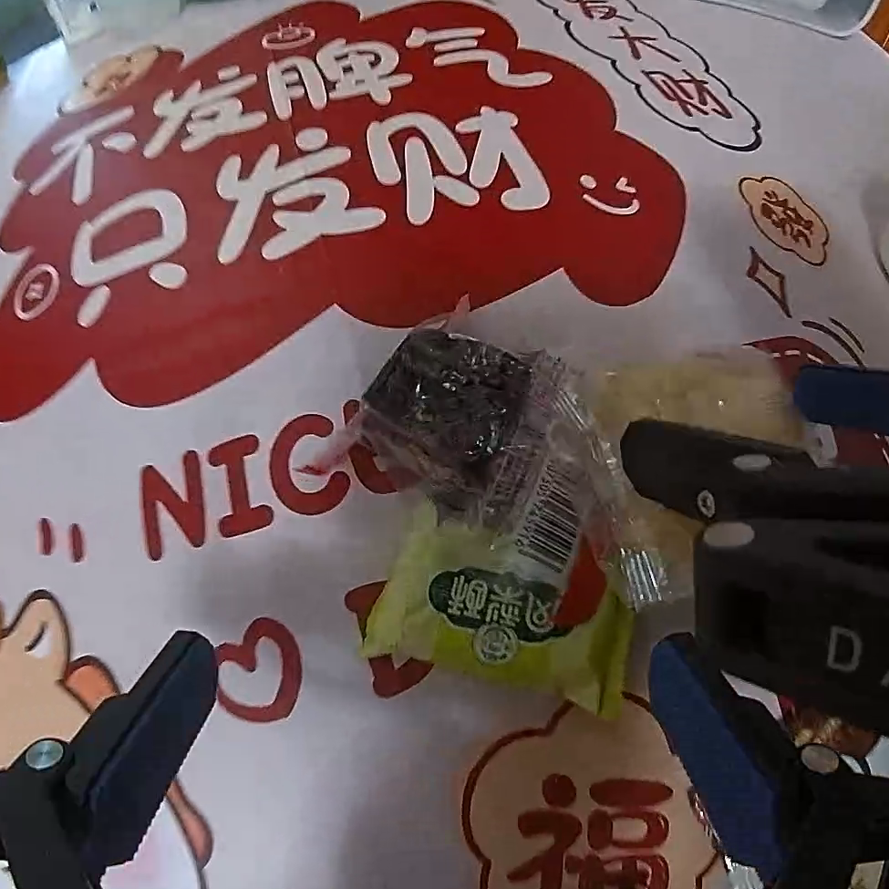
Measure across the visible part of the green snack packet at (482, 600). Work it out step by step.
Real span ≈ 6.5 cm
Edges: (390, 577), (630, 639)
Apparent span = √((630 − 390)² + (639 − 577)²) = 248 px
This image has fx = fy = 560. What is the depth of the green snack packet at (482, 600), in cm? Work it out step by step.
Depth = focal length × real span ÷ apparent span = 560 × 6.5 ÷ 248 = 14.7 cm
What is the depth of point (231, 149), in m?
0.21
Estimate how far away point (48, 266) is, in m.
0.20
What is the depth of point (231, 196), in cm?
20.4
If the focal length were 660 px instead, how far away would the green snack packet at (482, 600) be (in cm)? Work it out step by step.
Depth = focal length × real span ÷ apparent span = 660 × 6.5 ÷ 248 = 17.3 cm
